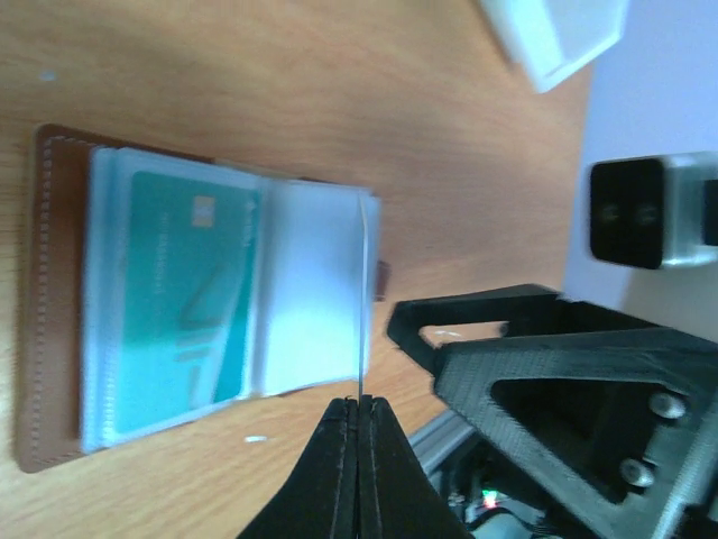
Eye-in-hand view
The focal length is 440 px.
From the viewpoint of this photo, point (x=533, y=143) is 17.7in away.
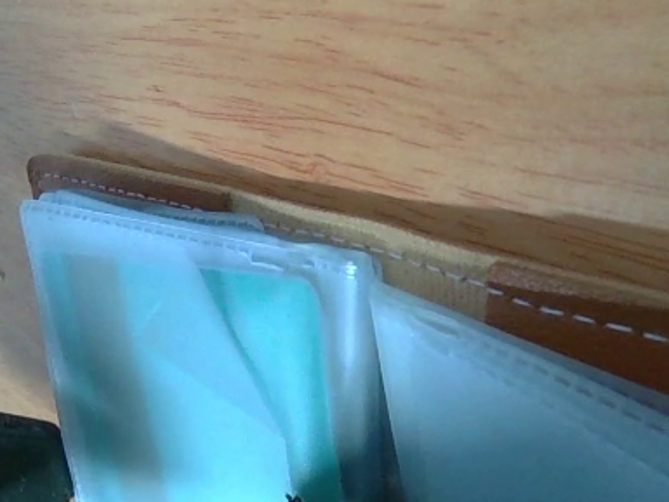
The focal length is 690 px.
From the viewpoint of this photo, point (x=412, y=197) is 3.1in away.
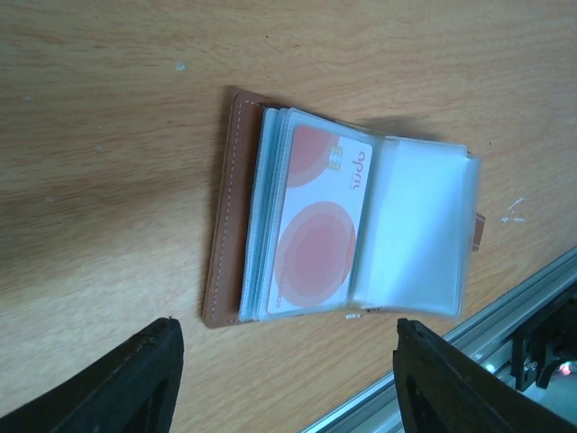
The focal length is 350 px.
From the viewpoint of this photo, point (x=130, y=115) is 5.1in away.
